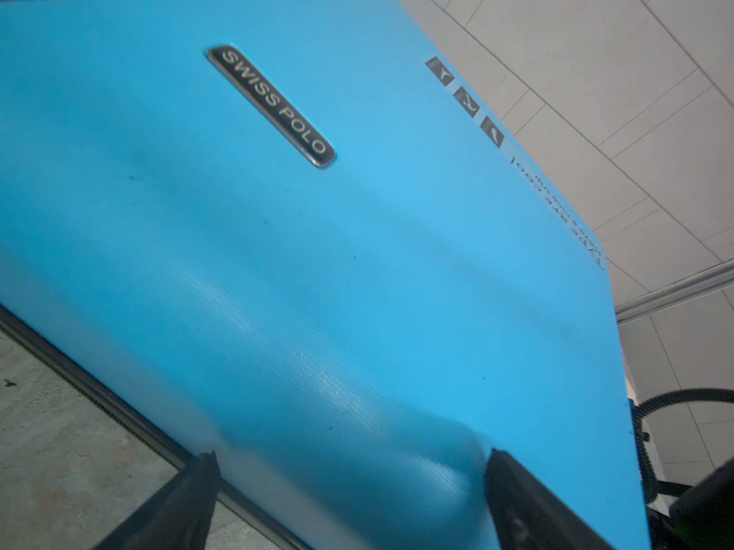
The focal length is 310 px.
Estimate the camera's range to the point at x=109, y=128. Reply in plain English.
The point at x=109, y=128 has a depth from the camera of 0.09 metres.
Find the distance between the point at x=102, y=73 and the glossy black oblong badge at x=271, y=107. Reply in plain English.
The point at x=102, y=73 and the glossy black oblong badge at x=271, y=107 are 0.05 metres apart.
How far from the point at x=553, y=271 is the point at x=64, y=84? Reply in plain English.
The distance separating the point at x=64, y=84 and the point at x=553, y=271 is roughly 0.23 metres.
